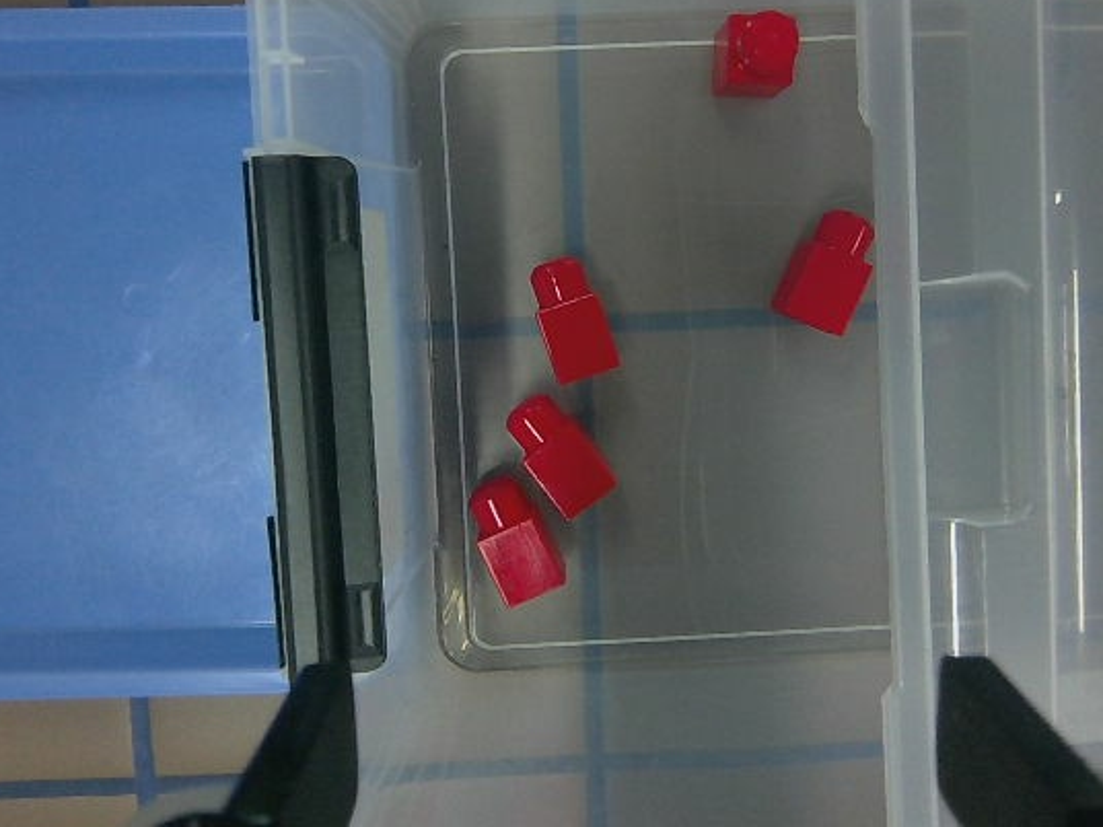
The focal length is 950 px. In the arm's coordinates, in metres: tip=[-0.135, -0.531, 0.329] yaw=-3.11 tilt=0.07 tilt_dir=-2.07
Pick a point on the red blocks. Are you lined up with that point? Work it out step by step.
Red blocks: pixel (560, 453)
Where the gripper would land: (574, 420)
Error right in the picture ≈ -0.007 m
Error up in the picture ≈ -0.014 m
Picture right, in the arm's axes = (cos(yaw), sin(yaw)) = (cos(-3.11), sin(-3.11)) = (-1.000, -0.032)
Picture up, in the arm's axes = (-sin(yaw), cos(yaw)) = (0.032, -1.000)
Move = error right × picture right + error up × picture up = -0.007 × (-1.000, -0.032) + (-0.014) × (0.032, -1.000) = (0.007, 0.014) m
New position = tip + move = (-0.135, -0.531) + (0.007, 0.014) = (-0.128, -0.517) m
Length of the move = √(0.007² + 0.014²) = 0.016 m
Lined up (within 0.02 m)? 0.016 < 0.02, so yes
